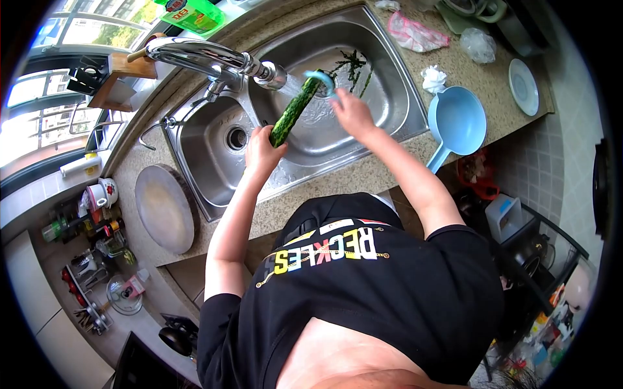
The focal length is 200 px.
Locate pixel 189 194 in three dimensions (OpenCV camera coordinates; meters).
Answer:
(-0.393, 0.014, 0.602)

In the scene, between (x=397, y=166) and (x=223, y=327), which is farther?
(x=397, y=166)

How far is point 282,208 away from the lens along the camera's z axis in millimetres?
575

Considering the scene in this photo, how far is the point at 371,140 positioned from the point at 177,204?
2.080ft

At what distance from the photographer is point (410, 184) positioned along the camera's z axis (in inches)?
14.17

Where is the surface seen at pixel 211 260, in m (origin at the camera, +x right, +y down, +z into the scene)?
(-0.178, 0.134, 0.339)

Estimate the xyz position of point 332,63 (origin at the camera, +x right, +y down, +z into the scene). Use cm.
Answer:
(9.8, -45.4, 60.6)

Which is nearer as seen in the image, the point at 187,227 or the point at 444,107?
the point at 444,107

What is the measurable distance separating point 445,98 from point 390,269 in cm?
41.3

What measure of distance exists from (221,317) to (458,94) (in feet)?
2.067

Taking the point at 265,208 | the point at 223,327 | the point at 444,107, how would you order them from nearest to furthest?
the point at 223,327 < the point at 444,107 < the point at 265,208

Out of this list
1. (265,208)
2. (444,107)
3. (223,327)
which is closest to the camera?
(223,327)

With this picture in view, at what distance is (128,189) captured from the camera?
0.706 meters

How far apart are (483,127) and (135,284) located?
6.347 feet

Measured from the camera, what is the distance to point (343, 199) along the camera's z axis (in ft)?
1.383

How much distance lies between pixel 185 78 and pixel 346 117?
1.710ft

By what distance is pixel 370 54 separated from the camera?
0.563 m

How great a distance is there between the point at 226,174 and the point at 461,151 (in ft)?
2.653

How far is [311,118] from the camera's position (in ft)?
2.254

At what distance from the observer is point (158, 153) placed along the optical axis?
609mm

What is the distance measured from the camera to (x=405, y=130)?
0.483m

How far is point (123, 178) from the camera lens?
0.694m
